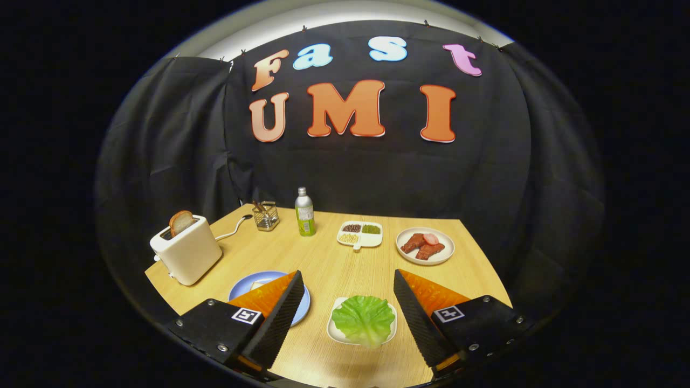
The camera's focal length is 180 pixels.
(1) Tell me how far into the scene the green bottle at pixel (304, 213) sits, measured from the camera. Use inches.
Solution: 23.7 in
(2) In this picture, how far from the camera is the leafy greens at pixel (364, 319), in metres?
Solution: 0.272 m
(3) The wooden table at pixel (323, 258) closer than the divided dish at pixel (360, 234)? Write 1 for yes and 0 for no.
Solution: 1
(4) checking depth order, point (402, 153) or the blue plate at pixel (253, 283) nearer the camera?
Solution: the blue plate at pixel (253, 283)
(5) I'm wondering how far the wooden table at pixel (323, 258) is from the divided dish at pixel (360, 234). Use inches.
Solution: 6.9 in
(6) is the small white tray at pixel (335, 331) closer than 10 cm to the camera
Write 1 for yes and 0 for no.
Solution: 0
